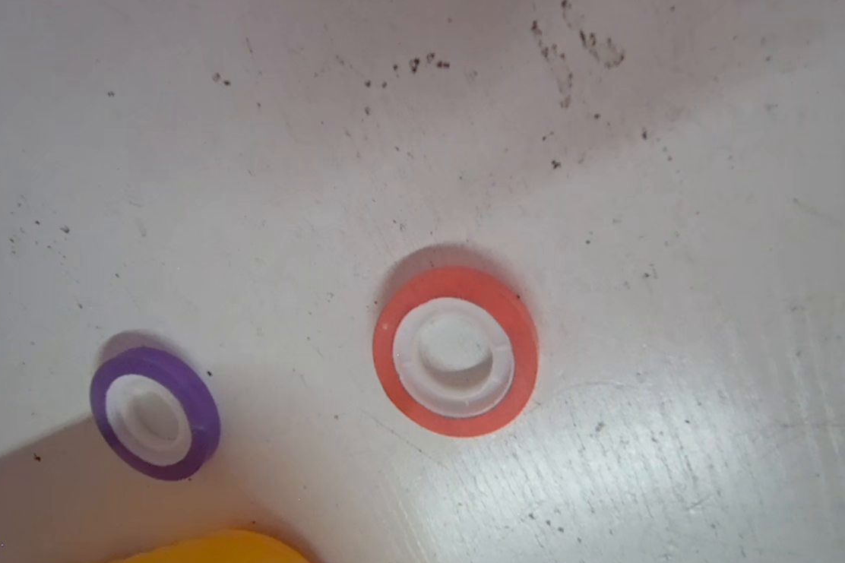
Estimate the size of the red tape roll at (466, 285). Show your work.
Real span ~ 5.5 cm
Opposite edges: (455, 267), (455, 436)
Span in the image = 436 - 267 = 169 px
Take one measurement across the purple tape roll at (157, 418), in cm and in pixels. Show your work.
Real span ~ 5.4 cm
Opposite edges: (105, 362), (203, 461)
Span in the image = sqrt((203 - 105)**2 + (461 - 362)**2) = 139 px
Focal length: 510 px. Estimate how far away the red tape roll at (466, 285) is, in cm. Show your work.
Distance from the camera = focal length * real span / span in the image = 510 * 5.5 / 169 = 16.6 cm
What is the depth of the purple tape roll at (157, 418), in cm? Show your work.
Distance from the camera = focal length * real span / span in the image = 510 * 5.4 / 139 = 19.8 cm
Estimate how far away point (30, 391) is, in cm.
22.8
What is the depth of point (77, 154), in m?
0.183
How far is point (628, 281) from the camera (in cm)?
15.2
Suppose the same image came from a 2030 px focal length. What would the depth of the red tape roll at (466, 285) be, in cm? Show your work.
Distance from the camera = focal length * real span / span in the image = 2030 * 5.5 / 169 = 66.1 cm
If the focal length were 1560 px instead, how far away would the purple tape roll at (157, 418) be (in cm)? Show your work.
Distance from the camera = focal length * real span / span in the image = 1560 * 5.4 / 139 = 60.6 cm
